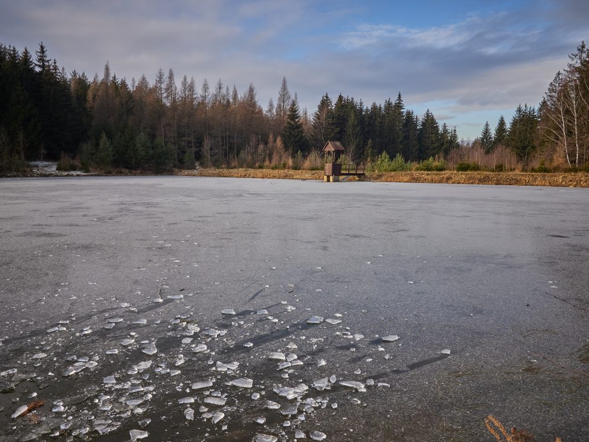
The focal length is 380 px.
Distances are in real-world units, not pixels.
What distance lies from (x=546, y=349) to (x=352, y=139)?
6139 centimetres

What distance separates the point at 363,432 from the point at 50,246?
471 centimetres

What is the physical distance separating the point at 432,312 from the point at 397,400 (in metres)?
1.22

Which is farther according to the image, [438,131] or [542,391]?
[438,131]

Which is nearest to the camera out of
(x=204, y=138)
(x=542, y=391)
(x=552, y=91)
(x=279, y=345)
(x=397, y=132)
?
(x=542, y=391)

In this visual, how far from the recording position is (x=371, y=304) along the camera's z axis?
299 cm

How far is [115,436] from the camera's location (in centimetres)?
153

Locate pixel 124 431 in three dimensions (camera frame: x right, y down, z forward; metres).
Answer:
(-0.69, 0.86, 1.56)

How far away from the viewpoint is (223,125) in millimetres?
58089

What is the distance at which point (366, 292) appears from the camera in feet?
10.7

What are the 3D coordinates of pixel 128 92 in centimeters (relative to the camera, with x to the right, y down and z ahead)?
(-2540, -1961, 5831)

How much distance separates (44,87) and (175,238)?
4893 centimetres

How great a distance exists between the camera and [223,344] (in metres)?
2.33

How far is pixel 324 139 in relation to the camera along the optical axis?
2471 inches

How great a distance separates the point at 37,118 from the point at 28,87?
790cm

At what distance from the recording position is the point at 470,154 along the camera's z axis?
3430 centimetres

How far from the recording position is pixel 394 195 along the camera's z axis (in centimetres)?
1363

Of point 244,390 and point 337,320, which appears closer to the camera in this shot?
point 244,390

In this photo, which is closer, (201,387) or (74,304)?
(201,387)

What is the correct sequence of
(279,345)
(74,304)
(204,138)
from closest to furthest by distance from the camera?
(279,345)
(74,304)
(204,138)

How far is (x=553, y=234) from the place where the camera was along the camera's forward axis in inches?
235

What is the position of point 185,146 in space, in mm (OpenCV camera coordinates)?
(-15260, -10460, 53434)

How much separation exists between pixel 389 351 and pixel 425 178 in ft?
79.5
